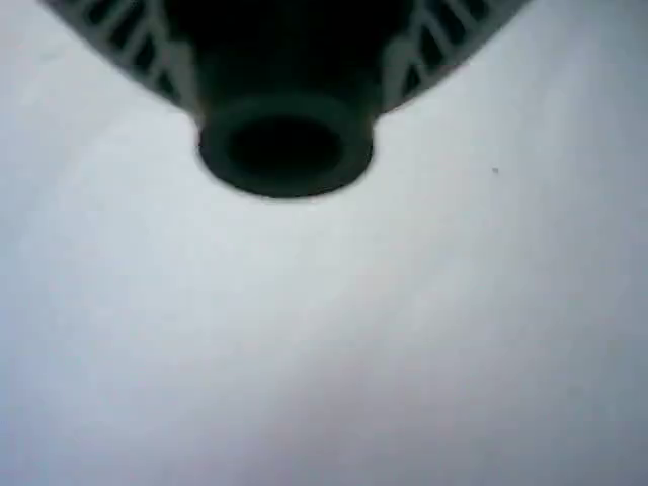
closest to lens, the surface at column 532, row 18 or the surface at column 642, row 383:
The surface at column 532, row 18
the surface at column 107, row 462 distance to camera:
22.6 cm
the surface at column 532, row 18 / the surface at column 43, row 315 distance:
24.6 cm
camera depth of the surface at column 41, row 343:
21.1 cm
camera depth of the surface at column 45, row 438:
22.1 cm
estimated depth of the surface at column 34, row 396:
21.7 cm
